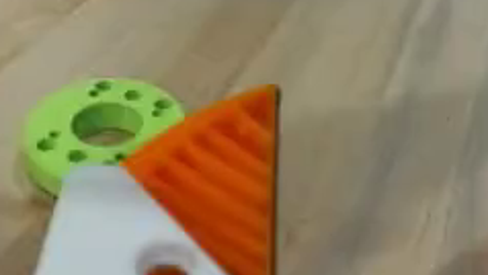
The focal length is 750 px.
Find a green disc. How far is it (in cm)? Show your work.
Position in the image: (105, 115)
Edges: (25, 158), (160, 89)
Apparent span = sqrt((160 - 25)^2 + (158 - 89)^2) = 152 px
Real span: about 8.5 cm
Distance = focal length * real span / apparent span = 750 * 8.5 / 152 = 41.9 cm
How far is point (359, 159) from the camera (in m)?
0.427
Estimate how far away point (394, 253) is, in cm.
37.2
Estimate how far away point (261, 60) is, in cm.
49.8
